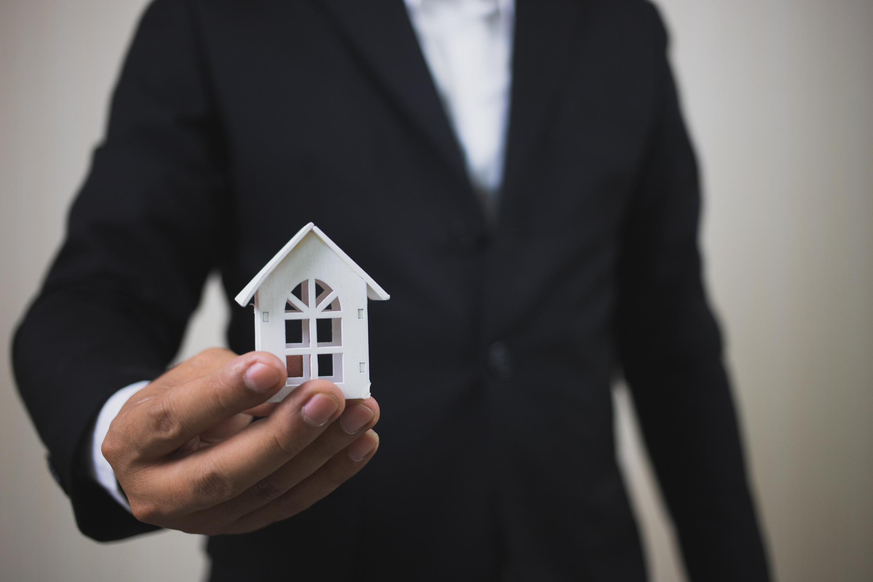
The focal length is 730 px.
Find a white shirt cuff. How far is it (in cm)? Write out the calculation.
Pixel: (98, 438)
Edge pixels: (105, 489), (120, 389)
Size in the image = sqrt((120 - 105)^2 + (489 - 389)^2) = 101 px
True size: about 5.5 cm
Depth = focal length * true size / size in the image = 730 * 5.5 / 101 = 39.8 cm
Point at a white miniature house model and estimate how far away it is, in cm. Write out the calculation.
Pixel: (315, 313)
Edge pixels: (294, 235), (346, 397)
Size in the image = sqrt((346 - 294)^2 + (397 - 235)^2) = 170 px
True size: about 8.1 cm
Depth = focal length * true size / size in the image = 730 * 8.1 / 170 = 34.8 cm
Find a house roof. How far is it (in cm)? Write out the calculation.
Pixel: (290, 247)
Edge pixels: (255, 275), (363, 269)
Size in the image = sqrt((363 - 255)^2 + (275 - 269)^2) = 108 px
True size: about 4.9 cm
Depth = focal length * true size / size in the image = 730 * 4.9 / 108 = 33.1 cm
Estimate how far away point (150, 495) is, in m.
0.33
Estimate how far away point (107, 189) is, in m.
0.54
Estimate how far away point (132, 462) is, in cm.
33.0
